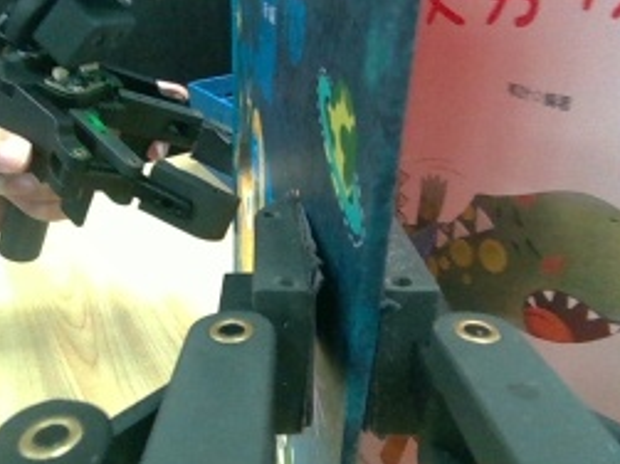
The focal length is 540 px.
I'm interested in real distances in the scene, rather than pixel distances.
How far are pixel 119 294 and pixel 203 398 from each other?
346mm

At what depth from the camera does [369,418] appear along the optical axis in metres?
0.082

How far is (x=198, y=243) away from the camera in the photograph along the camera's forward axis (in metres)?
0.442

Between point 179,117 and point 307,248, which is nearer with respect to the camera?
point 307,248

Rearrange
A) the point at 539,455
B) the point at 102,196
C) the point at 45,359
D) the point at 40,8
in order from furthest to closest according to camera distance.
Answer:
the point at 102,196
the point at 45,359
the point at 40,8
the point at 539,455

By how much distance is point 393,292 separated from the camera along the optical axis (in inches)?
2.95

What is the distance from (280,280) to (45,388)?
0.281 metres

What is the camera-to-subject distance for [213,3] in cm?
127.1

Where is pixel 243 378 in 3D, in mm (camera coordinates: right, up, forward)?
(-8, -17, 62)

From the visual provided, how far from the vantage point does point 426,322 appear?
77 millimetres

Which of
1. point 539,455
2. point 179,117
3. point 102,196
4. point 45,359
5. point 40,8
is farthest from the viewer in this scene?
point 102,196

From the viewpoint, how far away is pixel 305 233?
0.307 feet

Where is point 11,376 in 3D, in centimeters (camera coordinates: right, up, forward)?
(-17.9, -8.6, 31.1)

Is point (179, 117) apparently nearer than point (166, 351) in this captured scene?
Yes

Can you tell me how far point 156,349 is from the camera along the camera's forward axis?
32.9 centimetres

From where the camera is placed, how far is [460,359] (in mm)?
68

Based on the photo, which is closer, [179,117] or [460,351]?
[460,351]

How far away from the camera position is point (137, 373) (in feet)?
1.020

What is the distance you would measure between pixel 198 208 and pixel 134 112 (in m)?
0.084

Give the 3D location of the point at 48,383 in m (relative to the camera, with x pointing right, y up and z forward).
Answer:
(-0.153, -0.089, 0.306)

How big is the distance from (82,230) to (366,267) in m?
0.452

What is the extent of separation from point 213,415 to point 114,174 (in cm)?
18.5

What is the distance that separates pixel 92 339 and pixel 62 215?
89 millimetres
